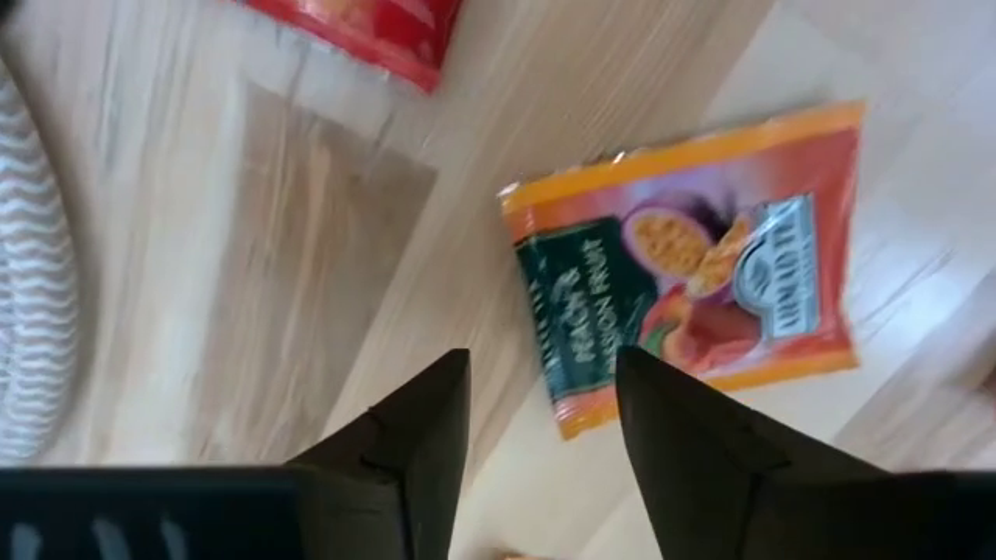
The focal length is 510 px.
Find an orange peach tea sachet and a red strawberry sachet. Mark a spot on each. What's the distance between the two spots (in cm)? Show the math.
Orange peach tea sachet: at (682, 238), depth ~ 11.1 cm
Red strawberry sachet: at (392, 31), depth ~ 9.1 cm
Difference across the image ~ 6.9 cm
Depth difference = 11.1 - 9.1 = 2.0 cm
Straight-line distance = sqrt(difference across the image**2 + depth difference**2) = sqrt(6.9**2 + 2.0**2) = 7.2 cm
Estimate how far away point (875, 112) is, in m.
0.106
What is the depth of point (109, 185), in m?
0.102
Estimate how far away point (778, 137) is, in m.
0.103
